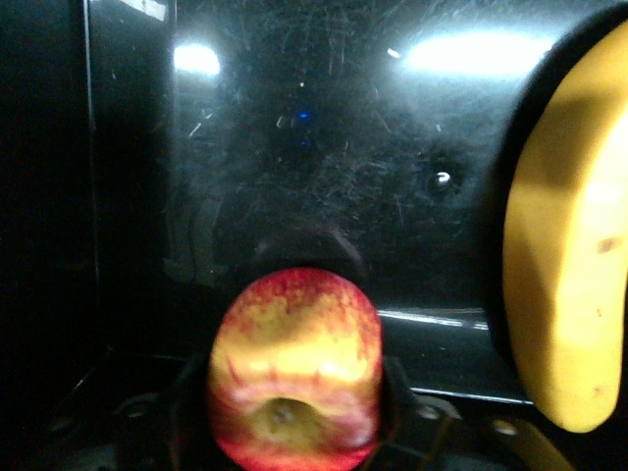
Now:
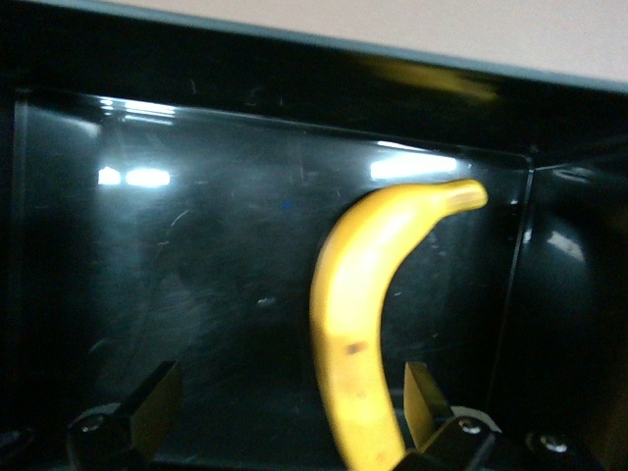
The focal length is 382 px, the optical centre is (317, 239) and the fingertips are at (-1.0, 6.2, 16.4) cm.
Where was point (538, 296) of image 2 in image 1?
out of view
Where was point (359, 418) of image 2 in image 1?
[586, 341]
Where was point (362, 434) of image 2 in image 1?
[582, 361]
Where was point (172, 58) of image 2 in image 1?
out of view
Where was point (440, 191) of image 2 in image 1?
out of view
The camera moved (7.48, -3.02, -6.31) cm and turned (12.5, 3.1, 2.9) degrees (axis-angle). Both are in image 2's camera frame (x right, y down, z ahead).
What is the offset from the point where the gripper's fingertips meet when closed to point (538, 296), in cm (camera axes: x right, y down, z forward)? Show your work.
Match in image 1: out of view, so can't triangulate
Estimated depth ≈ 21.7 cm
Right of the camera ≈ 12.7 cm
Down from the camera ≈ 3.3 cm
From the fingertips = (right, down, depth) - fingertips = (12.7, 3.3, 21.7) - (-1.0, 6.2, 16.4) = (13.7, -2.9, 5.3) cm
Between the fingers? no
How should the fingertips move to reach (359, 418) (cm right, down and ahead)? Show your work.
Match in image 1: (586, 341)
Lens distortion: small
Corrected for the turn = (586, 341) rotated by (-12.5, -3.1, -2.9) degrees = (583, 417)
Parallax in x = 583 - 359 = 224 px
Pixels from centre = 583 - 317 = 266 px
Depth = (focal length * move right - pixels from centre * move ahead) / parallax = (382 * 7.48 - 266 * (-6.31)) / 224 = (2857.36 - (-1678.46)) / 224 = 4535.82 / 224 = 20.2 cm
Right of the camera = (x - centre x) * depth / focal length = (359 - 317) * 20.2 / 382 = 2.2 cm
Down from the camera = (y - centre y) * depth / focal length = (418 - 239) * 20.2 / 382 = 9.5 cm
From the fingertips = (right, down, depth) - fingertips = (2.2, 9.5, 20.2) - (-1.0, 6.2, 16.4) = (3.2, 3.3, 3.8) cm
Between the fingers? no
